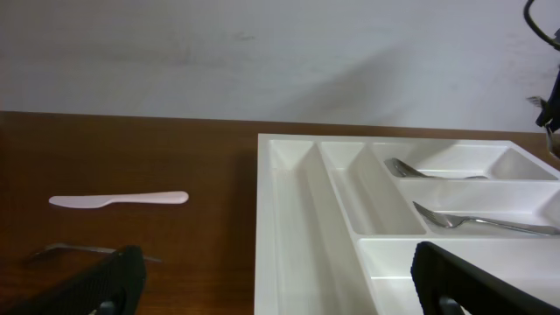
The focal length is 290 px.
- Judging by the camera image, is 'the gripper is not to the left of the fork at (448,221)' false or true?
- False
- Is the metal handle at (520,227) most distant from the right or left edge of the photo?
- Left
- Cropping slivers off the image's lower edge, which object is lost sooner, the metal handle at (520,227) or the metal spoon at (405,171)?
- The metal handle
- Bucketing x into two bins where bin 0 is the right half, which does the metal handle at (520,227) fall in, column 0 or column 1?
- Column 0
